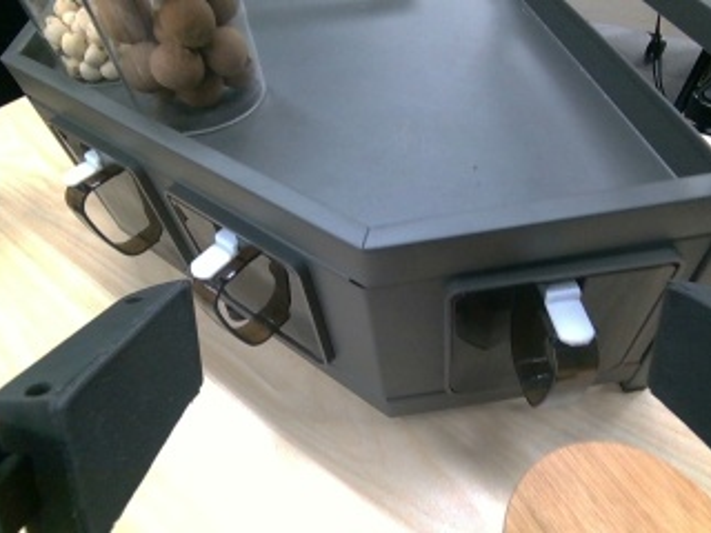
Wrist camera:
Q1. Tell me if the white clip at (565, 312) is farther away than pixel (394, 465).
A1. no

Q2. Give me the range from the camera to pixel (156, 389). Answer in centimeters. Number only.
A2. 7.8

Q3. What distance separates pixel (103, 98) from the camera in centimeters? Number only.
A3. 22.7

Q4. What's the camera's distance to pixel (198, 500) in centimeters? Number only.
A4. 22.1

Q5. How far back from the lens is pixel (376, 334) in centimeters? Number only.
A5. 17.0

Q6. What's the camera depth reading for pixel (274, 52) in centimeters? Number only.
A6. 28.2

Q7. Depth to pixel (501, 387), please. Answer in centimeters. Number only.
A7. 21.0

